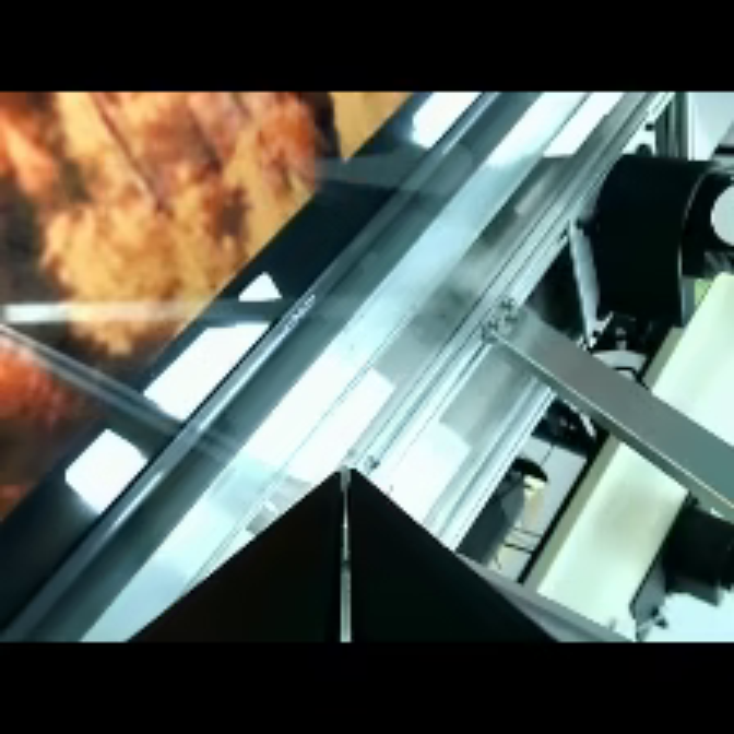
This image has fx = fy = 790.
What distance is pixel <57, 293> from the camera at? Reply in plain English.
The depth is 0.330 metres.

Which is closer: pixel <578, 545>, pixel <634, 116>? Reply in plain English.
pixel <634, 116>

Guess how far pixel <673, 224> is from the lens. Reply in plain English.
0.592 metres or so.

From where this photo was taken, how far away is pixel <47, 473>? Reply in plain English.
That's 0.353 metres.

Can you tell how far pixel <391, 398> is from the camera? Reply in plain English.
The depth is 0.524 metres.

So how far away from us is pixel <31, 414> in this picture? Reply in plain English.
Close to 0.338 metres.

